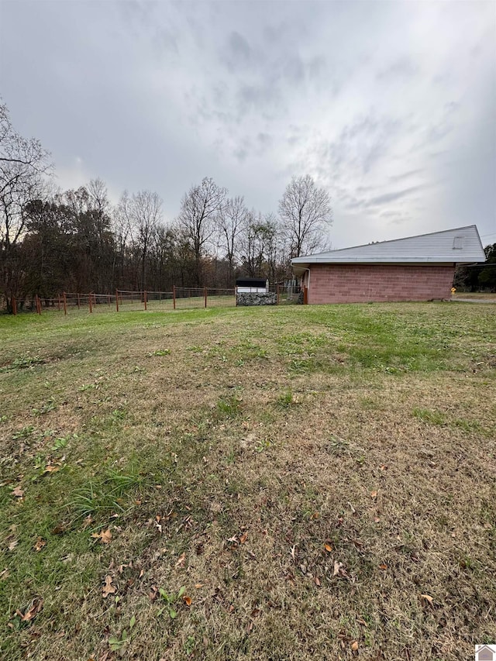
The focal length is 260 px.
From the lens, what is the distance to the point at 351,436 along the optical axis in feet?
8.17

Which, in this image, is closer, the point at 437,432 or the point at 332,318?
the point at 437,432

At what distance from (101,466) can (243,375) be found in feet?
7.01

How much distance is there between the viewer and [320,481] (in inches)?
78.5

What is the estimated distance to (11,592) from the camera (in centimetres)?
139

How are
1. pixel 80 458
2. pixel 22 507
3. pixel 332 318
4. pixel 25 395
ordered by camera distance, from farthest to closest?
pixel 332 318 > pixel 25 395 > pixel 80 458 > pixel 22 507

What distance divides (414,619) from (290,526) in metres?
0.69

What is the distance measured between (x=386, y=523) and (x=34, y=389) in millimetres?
4481

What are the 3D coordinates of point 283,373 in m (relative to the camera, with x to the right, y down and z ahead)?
(0.54, 0.66, 3.97)

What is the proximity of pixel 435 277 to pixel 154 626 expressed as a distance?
51.2 ft

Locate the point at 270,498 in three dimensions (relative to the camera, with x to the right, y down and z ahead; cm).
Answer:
(16, 122, 189)

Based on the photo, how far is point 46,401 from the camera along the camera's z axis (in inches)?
134

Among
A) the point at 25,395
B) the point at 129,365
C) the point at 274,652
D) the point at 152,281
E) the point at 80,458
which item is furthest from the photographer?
the point at 152,281

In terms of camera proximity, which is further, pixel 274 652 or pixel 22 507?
pixel 22 507

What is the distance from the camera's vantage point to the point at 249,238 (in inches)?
1294

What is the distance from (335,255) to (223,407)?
11.9 metres

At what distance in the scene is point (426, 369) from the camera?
397 cm

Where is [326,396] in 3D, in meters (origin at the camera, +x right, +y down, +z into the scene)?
(0.98, 0.82, 3.25)

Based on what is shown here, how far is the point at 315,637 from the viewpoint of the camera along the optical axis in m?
1.18

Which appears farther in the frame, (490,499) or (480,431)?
(480,431)

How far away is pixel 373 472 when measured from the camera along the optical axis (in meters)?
2.06

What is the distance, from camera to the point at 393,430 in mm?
2539

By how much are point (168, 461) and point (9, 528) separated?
1066 mm
